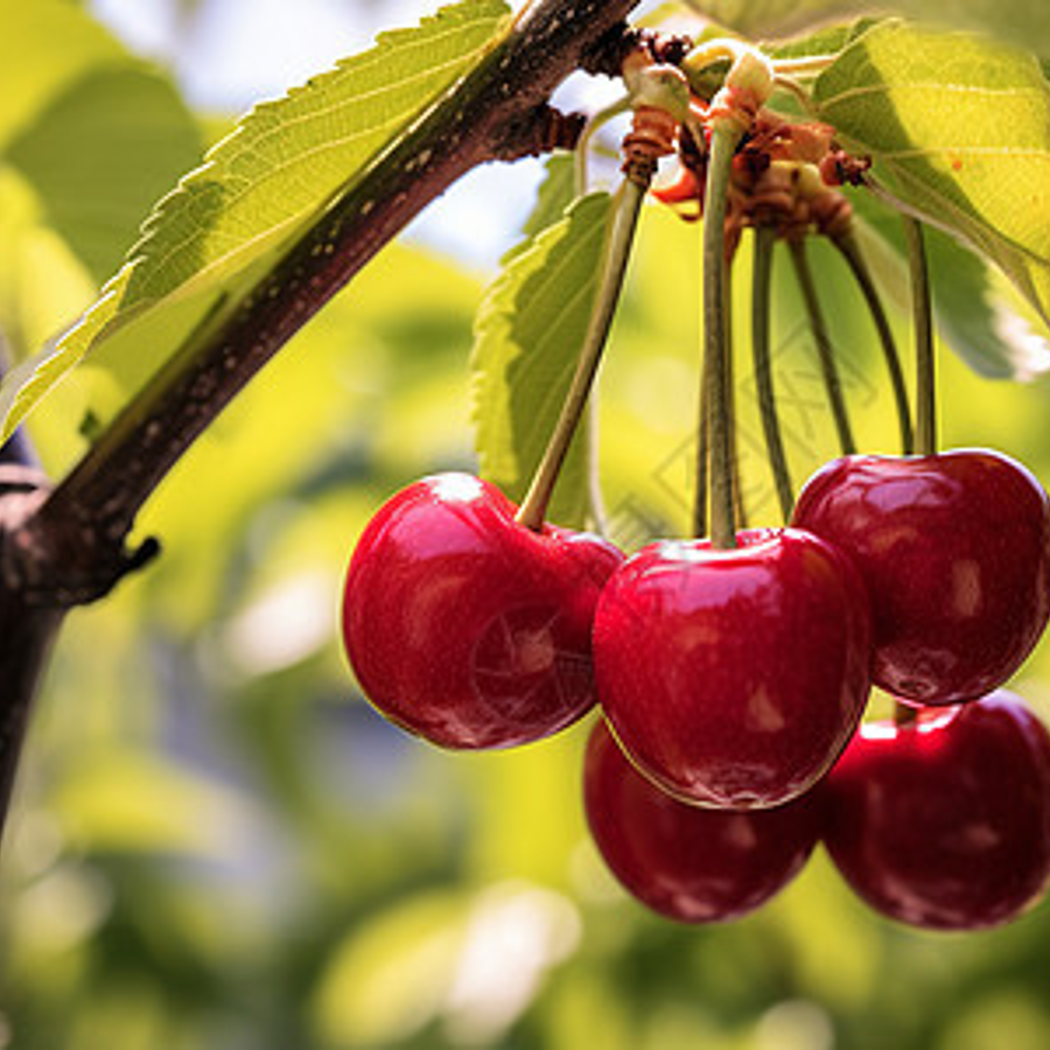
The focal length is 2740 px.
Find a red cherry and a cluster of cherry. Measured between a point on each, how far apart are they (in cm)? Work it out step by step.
Red cherry: at (474, 617), depth ≈ 23.9 cm
Cluster of cherry: at (750, 677), depth ≈ 22.6 cm
Difference in the image plane ≈ 2.4 cm
Depth difference = 23.9 − 22.6 = 1.3 cm
Distance = √(difference in the image plane² + depth difference²) = √(2.4² + 1.3²) = 2.7 cm
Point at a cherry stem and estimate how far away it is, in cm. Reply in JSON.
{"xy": [719, 337], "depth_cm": 23.9}
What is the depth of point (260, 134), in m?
0.235
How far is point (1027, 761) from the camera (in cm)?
27.9
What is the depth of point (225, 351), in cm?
24.4
